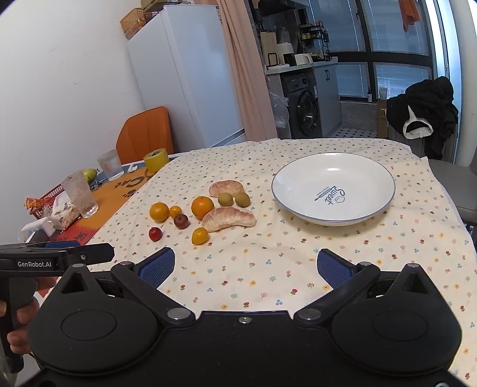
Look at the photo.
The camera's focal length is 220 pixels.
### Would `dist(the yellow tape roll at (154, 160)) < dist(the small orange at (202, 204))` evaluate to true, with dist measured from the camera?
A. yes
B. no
B

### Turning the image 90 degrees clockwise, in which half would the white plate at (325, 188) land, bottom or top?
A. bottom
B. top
A

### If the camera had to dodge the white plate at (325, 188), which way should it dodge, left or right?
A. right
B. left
B

